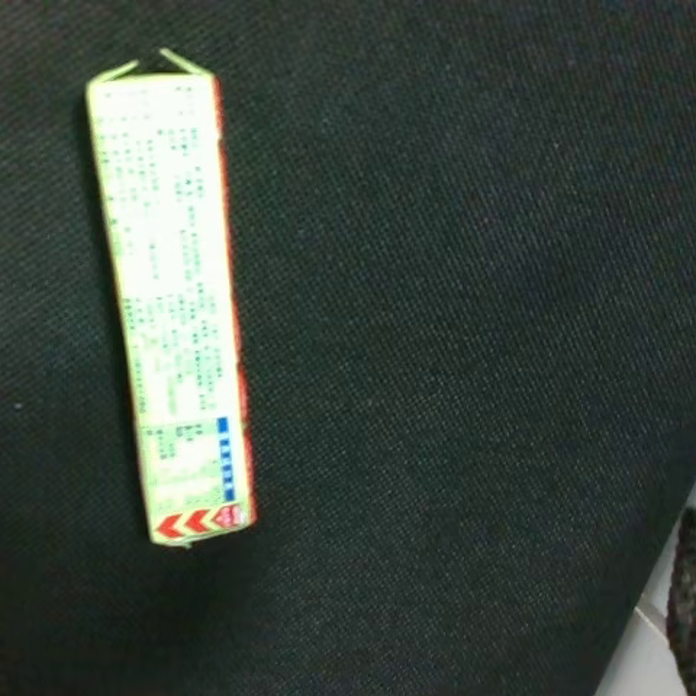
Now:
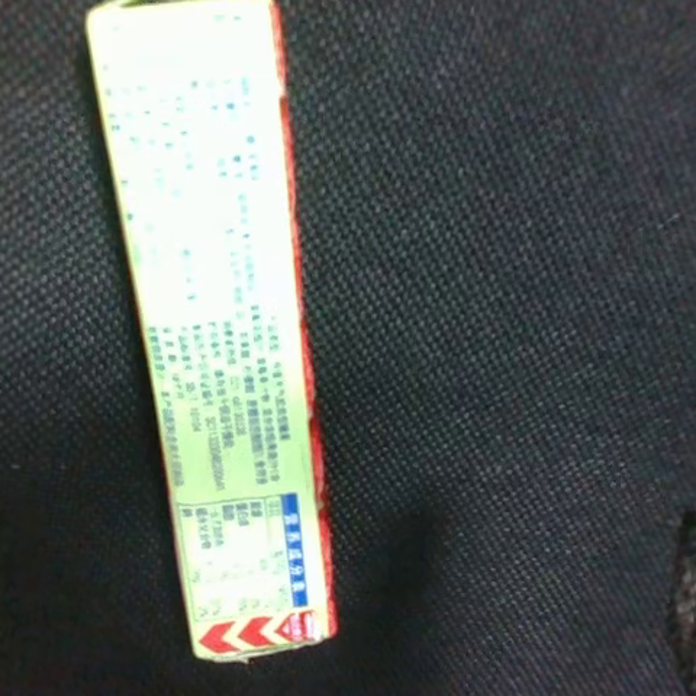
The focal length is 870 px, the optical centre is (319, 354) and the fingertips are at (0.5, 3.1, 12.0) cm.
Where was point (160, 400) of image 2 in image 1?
[131, 351]
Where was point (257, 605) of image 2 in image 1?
[198, 501]
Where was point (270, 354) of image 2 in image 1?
[210, 317]
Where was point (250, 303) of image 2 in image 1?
[196, 281]
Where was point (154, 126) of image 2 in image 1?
[132, 160]
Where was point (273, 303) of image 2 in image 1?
[212, 281]
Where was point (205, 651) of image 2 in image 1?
[160, 537]
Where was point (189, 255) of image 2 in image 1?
[154, 248]
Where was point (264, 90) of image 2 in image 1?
[208, 136]
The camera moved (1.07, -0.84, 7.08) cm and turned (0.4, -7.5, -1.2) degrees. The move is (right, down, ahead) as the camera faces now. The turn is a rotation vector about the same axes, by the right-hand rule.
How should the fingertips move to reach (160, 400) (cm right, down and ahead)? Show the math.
In image 1: (131, 351)
Lens distortion: small
With the camera's turn undone = (131, 351) rotated by (-0.4, 7.5, 1.2) degrees = (248, 354)
Shift in x = 248 - 160 = 88 px
Pixels from centre = 248 - 319 = -71 px
Depth = (focal length · move right - pixels from centre · move ahead) / shift = (870 · 1.07 - (-71) · 7.08) / 88 = (930.9 - (-502.68)) / 88 = 1433.58 / 88 = 16.3 cm
Right of the camera = (x - centre x) · depth / focal length = (160 - 319) · 16.3 / 870 = -3.0 cm
Down from the camera = (y - centre y) · depth / focal length = (400 - 354) · 16.3 / 870 = 0.9 cm
From the fingertips = (right, down, depth) - fingertips = (-3.0, 0.9, 16.3) - (0.5, 3.1, 12.0) = (-3.5, -2.2, 4.3) cm
Between the fingers? no
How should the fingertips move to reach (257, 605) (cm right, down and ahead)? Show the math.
In image 1: (198, 501)
Lens distortion: small
With the camera's turn undone = (198, 501) rotated by (-0.4, 7.5, 1.2) degrees = (309, 504)
Shift in y = 504 - 605 = -101 px
Pixels from centre = 504 - 354 = 150 px
Depth = (focal length · move down - pixels from centre · move ahead) / shift = (870 · (-0.84) - 150 · 7.08) / (-101) = (-730.8 - 1062) / (-101) = -1792.8 / (-101) = 17.8 cm
Right of the camera = (x - centre x) · depth / focal length = (257 - 319) · 17.8 / 870 = -1.3 cm
Down from the camera = (y - centre y) · depth / focal length = (605 - 354) · 17.8 / 870 = 5.1 cm
From the fingertips = (right, down, depth) - fingertips = (-1.3, 5.1, 17.8) - (0.5, 3.1, 12.0) = (-1.8, 2.0, 5.8) cm
Between the fingers? no
